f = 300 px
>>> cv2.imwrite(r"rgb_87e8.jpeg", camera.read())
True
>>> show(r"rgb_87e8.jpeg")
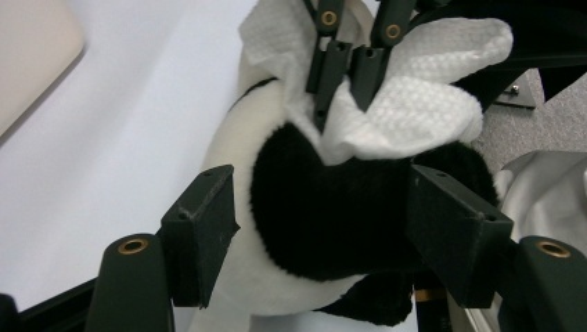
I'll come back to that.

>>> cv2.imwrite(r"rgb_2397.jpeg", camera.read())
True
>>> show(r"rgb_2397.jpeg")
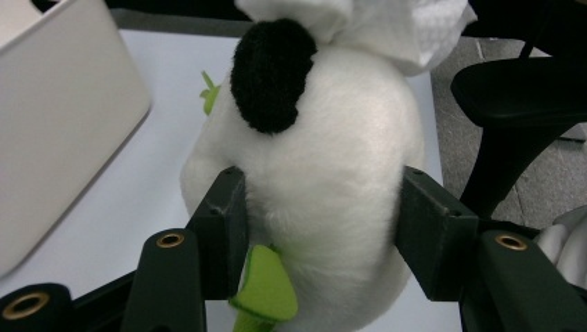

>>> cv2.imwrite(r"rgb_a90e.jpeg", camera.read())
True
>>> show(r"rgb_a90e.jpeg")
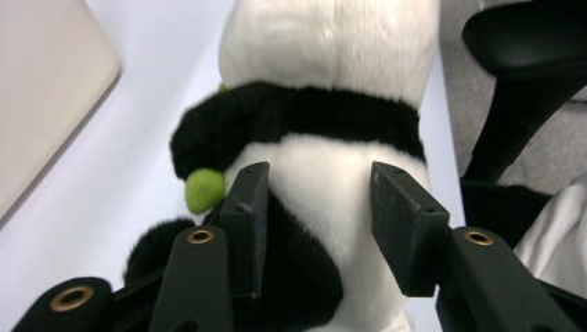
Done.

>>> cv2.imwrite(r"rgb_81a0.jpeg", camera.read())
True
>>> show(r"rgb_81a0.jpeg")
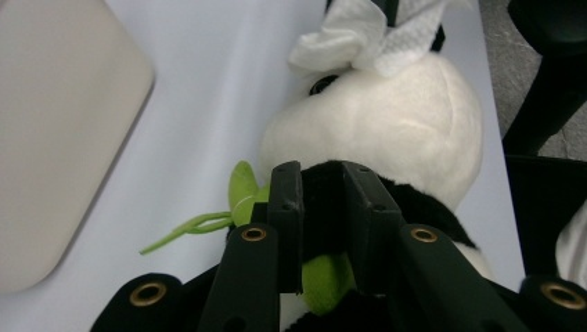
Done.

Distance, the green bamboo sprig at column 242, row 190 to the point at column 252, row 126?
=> 145 millimeters.
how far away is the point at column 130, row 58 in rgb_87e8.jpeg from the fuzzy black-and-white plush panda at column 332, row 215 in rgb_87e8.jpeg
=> 309 millimeters.
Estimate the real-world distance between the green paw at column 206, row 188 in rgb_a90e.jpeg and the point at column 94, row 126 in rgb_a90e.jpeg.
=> 225 millimeters.
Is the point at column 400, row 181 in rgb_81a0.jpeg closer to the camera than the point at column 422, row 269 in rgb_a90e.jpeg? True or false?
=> False.
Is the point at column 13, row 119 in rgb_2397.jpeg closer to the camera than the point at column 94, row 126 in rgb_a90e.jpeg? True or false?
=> True.
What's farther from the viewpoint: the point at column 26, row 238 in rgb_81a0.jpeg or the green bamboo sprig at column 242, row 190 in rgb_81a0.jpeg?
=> The point at column 26, row 238 in rgb_81a0.jpeg.
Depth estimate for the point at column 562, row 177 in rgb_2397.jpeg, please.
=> 1054 millimeters.
